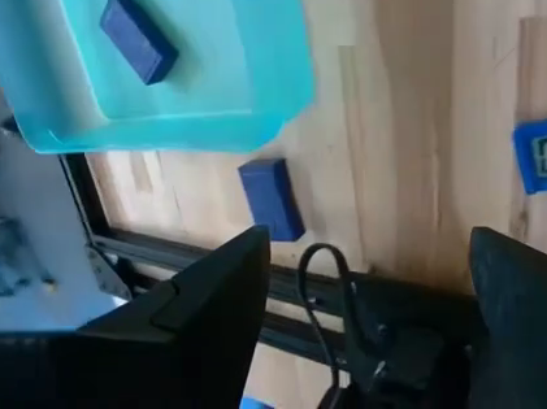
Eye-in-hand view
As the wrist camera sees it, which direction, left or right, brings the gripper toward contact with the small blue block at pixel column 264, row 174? left
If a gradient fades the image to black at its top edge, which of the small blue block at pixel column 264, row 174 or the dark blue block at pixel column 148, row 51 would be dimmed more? the dark blue block
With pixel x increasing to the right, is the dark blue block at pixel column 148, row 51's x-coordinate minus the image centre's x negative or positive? negative
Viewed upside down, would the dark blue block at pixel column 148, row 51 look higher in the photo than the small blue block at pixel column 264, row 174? no
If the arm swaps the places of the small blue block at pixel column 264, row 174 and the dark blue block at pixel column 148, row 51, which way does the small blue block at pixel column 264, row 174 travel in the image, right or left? left
